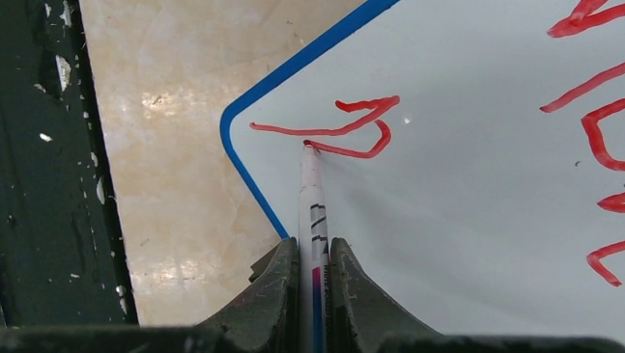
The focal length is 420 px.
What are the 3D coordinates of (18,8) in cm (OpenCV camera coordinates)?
(-15.0, -8.6, 22.1)

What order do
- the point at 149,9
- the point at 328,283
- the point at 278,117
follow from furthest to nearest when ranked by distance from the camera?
the point at 149,9 → the point at 278,117 → the point at 328,283

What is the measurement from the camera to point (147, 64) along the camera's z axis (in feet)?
0.763

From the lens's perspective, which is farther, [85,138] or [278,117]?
[85,138]

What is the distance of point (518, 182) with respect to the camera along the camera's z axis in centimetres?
13.9

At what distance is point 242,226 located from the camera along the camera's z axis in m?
0.249

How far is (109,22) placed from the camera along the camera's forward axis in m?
0.228

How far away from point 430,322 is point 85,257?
19.2 centimetres

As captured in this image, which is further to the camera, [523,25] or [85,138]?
[85,138]

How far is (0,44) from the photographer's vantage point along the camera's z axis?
0.222 metres

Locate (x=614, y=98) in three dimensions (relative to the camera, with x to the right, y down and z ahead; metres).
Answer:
(0.086, -0.022, 0.114)

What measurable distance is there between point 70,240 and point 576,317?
0.827 ft

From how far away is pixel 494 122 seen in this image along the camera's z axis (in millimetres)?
135

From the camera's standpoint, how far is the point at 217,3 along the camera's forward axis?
0.232 metres

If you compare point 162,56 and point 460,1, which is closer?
point 460,1

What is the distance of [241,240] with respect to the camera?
0.250 meters

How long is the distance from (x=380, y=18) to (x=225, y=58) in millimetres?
121

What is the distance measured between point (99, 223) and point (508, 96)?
0.219 meters

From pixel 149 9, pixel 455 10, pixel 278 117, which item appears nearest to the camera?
pixel 455 10

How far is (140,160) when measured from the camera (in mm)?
238

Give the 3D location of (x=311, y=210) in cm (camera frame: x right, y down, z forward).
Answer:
(0.0, 1.2, 14.7)

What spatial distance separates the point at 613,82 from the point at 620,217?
0.144ft

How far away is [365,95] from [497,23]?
0.170 ft
